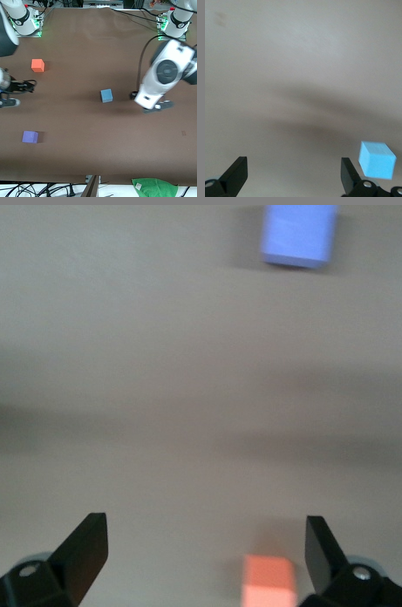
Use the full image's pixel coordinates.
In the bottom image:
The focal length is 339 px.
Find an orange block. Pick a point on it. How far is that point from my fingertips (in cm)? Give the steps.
Where the fingertips would meet: pixel (208, 522), depth ~ 16.4 cm
Orange block: pixel (268, 582), depth ~ 43.9 cm
Ahead = object depth - fingertip depth = 43.9 - 16.4 = 27.5 cm
Right of the fingertips ~ 6.0 cm
Down from the fingertips ~ 18.0 cm
Straight-line distance = sqrt(ahead**2 + right**2 + down**2) = sqrt(27.5**2 + 6.0**2 + 18.0**2) = 33.4 cm
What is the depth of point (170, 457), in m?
0.447
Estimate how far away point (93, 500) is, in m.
0.473
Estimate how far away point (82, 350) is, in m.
0.417
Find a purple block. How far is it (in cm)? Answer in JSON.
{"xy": [299, 225], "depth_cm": 31.0}
